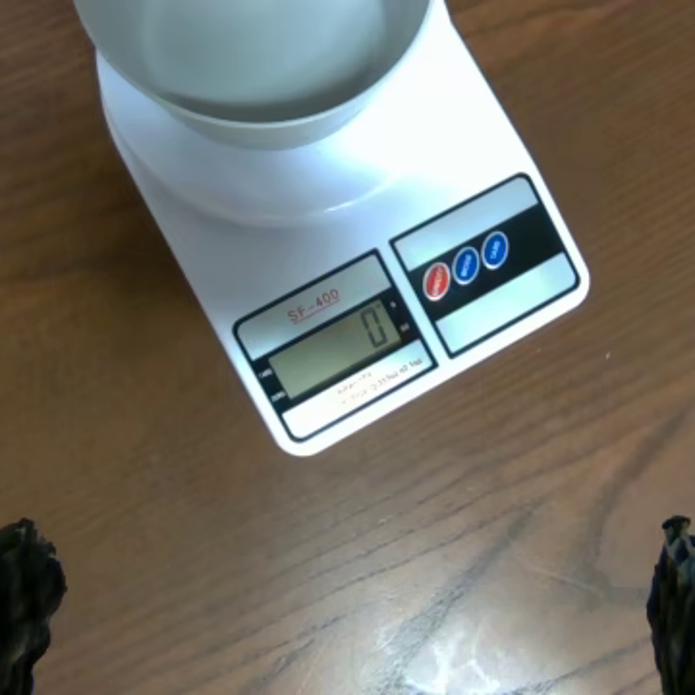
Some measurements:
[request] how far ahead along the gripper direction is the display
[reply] 162 millimeters.
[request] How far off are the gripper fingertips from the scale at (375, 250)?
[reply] 180 millimeters.
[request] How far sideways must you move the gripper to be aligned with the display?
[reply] Right: 1 millimeter.
